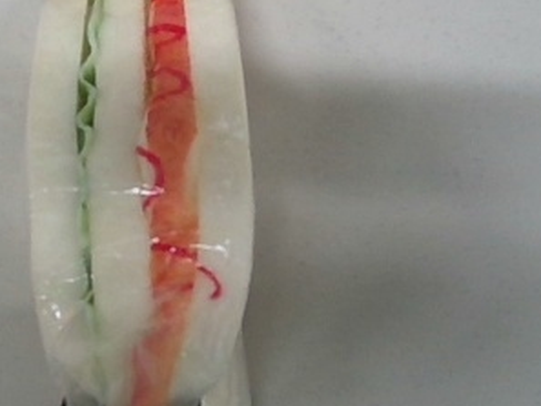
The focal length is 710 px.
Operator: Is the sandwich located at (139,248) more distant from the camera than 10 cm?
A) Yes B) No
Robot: A
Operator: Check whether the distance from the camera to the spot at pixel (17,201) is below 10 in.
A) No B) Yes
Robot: B
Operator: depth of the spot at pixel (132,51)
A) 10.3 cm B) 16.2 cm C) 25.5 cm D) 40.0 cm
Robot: B
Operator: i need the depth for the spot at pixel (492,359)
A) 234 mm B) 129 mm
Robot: A
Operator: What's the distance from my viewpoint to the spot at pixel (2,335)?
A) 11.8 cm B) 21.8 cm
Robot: B
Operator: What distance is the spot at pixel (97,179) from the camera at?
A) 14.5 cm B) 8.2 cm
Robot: A
